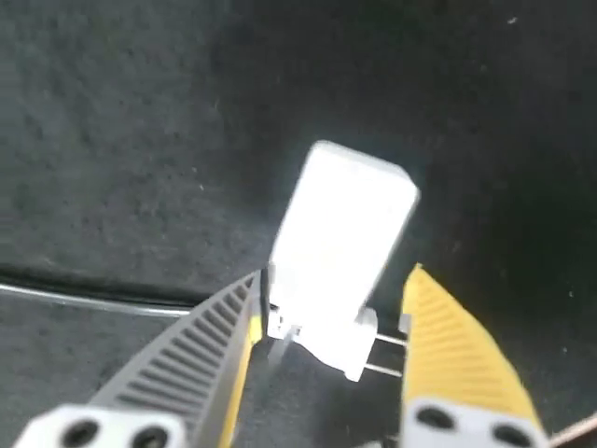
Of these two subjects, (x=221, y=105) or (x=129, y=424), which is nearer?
(x=129, y=424)

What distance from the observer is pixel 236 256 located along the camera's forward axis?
0.469ft

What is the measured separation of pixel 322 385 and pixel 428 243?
0.069 meters

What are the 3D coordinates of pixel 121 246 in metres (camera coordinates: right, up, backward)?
(-0.056, -0.010, -0.143)

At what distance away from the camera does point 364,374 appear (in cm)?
16.2

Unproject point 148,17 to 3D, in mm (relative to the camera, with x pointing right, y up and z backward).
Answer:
(-38, 54, -115)

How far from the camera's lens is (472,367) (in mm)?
89

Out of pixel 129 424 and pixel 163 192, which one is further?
pixel 163 192

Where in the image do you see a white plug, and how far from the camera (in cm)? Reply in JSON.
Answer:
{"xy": [346, 215], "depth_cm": 12.3}

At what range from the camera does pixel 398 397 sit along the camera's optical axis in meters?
0.166

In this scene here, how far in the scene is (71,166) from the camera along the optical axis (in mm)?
132

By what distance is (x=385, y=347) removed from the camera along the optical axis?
156 mm

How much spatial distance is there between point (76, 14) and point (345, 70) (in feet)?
0.245

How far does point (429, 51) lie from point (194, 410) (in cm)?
10.6

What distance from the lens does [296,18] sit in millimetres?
115

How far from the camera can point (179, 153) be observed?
0.425 feet

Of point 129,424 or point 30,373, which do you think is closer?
point 129,424

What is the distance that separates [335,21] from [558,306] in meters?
0.121
